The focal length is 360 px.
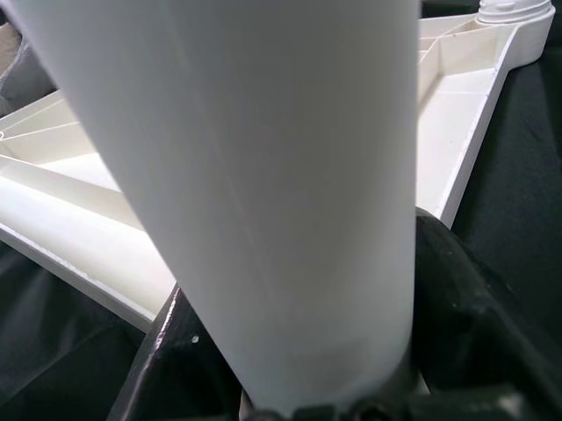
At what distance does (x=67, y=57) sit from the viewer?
48 millimetres

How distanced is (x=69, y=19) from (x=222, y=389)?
5.9 cm

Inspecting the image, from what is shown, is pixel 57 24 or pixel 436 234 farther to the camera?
pixel 436 234

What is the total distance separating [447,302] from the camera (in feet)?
0.186

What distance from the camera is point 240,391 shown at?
64mm

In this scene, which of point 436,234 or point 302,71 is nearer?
point 302,71

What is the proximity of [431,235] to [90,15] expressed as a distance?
0.064 metres

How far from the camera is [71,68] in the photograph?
49 mm

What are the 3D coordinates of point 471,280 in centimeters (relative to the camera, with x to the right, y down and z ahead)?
(3.1, 1.2, 5.9)

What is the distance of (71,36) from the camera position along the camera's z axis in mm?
46

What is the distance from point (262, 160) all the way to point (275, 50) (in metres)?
0.015

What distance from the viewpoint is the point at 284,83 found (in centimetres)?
4.8

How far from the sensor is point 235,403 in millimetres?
64

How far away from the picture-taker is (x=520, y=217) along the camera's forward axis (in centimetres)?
17.1

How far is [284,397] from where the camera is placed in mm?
61

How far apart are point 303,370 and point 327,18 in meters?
0.052

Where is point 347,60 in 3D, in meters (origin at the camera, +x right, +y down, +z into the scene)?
(0.009, -0.020, 0.049)

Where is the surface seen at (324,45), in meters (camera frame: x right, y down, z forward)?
(0.006, -0.021, 0.047)
